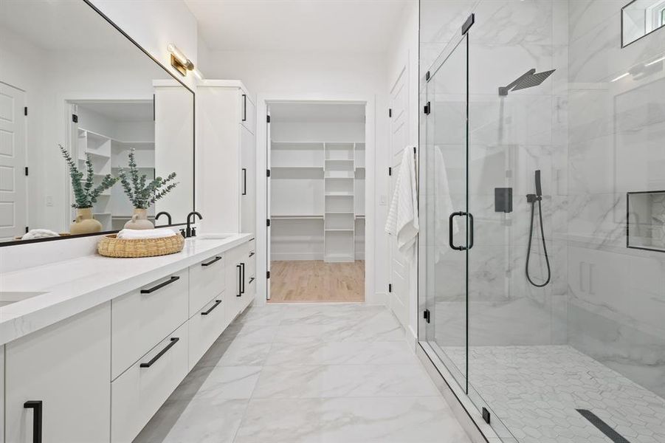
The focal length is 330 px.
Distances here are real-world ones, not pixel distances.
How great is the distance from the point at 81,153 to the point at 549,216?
2.09 m

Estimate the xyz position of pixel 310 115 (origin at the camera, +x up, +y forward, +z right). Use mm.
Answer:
(1969, 6125, -412)

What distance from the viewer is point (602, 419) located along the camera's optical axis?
1.05m

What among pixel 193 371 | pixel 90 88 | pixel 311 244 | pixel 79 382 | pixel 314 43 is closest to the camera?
pixel 79 382

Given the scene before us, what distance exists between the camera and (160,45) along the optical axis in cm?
246

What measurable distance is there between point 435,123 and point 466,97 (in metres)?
0.45

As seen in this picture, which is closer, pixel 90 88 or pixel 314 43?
pixel 90 88

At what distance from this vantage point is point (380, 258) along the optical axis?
12.1 ft

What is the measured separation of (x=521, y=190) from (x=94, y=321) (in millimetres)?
1598

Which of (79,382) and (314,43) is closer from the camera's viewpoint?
(79,382)

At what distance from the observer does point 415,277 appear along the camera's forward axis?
253 centimetres

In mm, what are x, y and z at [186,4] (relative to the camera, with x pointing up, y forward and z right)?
(1894, 2881, -1278)

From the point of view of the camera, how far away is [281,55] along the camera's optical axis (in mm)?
3656

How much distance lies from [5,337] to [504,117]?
1.80 meters

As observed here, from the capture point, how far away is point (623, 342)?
1086 mm

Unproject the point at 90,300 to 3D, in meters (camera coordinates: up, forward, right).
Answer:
(-0.23, 0.97, -0.71)

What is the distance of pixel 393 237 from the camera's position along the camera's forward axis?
134 inches

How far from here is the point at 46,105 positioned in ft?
4.62

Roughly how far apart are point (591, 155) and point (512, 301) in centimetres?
66

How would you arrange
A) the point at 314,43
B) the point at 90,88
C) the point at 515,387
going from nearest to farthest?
the point at 515,387, the point at 90,88, the point at 314,43

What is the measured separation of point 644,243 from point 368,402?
4.66ft

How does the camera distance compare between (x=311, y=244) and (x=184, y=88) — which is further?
(x=311, y=244)

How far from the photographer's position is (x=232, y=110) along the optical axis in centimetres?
320
